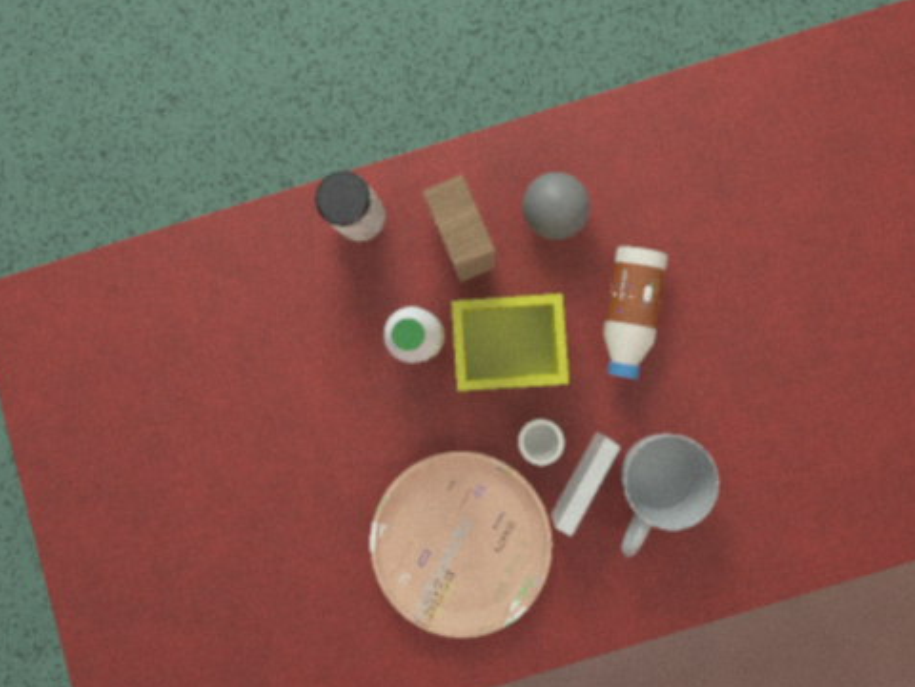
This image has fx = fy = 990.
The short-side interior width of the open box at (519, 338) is 70mm.
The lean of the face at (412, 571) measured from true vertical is 90 degrees.
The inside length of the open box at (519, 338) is 91mm.
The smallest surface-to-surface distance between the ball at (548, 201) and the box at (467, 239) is 48mm.
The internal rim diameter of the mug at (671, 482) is 87mm.
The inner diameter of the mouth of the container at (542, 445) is 36mm.
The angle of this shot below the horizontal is 88 degrees.
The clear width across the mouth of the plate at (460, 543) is 174mm.
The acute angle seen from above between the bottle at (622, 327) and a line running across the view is 80 degrees.
